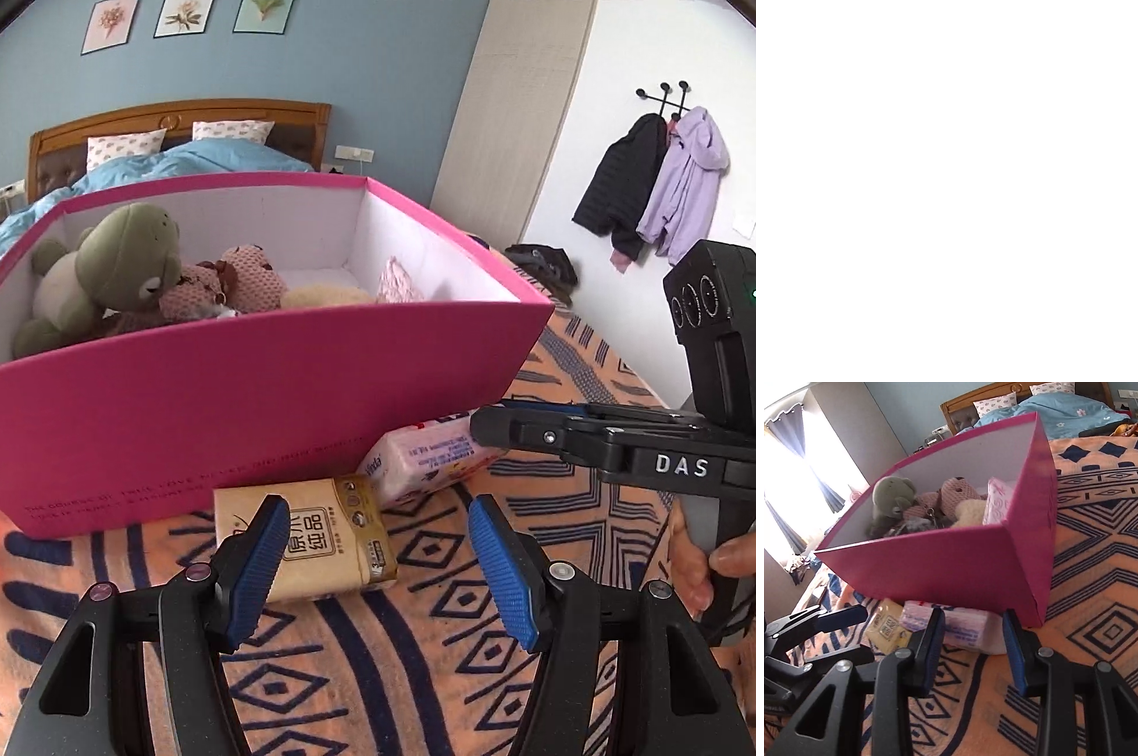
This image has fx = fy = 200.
<question>For this image, determine the depth of the pink-white pack located at x=970, y=631. Measure in millimetres.</question>
<answer>120</answer>
<question>Please report the distance between the lens and the blue duvet located at x=1066, y=414. Measure in millimetres.</question>
<answer>915</answer>
<question>Would you say the spot at pixel x=1054, y=478 sits under 500mm away from the camera? (Y/N)</question>
<answer>Y</answer>
<question>Now determine: the spot at pixel x=882, y=632 or the spot at pixel x=836, y=430, which is farther from the camera?</question>
<answer>spot at pixel x=836, y=430</answer>
<question>Estimate how far the blue duvet located at x=1066, y=414 lies from the pink-white pack located at x=970, y=631 in the physical scene. Measure in millimetres.</question>
<answer>1562</answer>
<question>Is the spot at pixel x=837, y=562 out past 120mm from the camera? (Y/N)</question>
<answer>Y</answer>
<question>How far back from the spot at pixel x=1121, y=572 is the spot at pixel x=852, y=464 along the optical axis (millimetres)?</question>
<answer>1908</answer>
<question>Estimate the true distance between the spot at pixel x=882, y=632 and the spot at pixel x=1054, y=478. Measure in millimetres.</question>
<answer>266</answer>
